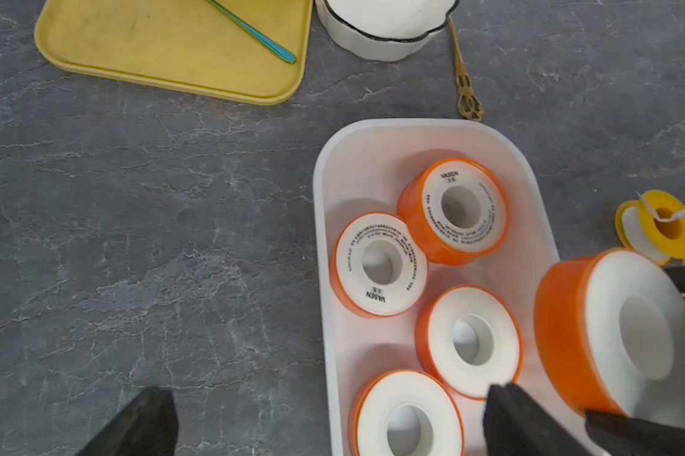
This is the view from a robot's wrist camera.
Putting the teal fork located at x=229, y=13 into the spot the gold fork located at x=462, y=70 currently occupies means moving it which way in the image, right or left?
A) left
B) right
B) right
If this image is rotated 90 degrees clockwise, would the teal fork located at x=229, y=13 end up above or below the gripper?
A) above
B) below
A) above
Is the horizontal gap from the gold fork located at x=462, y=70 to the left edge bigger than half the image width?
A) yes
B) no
A) yes
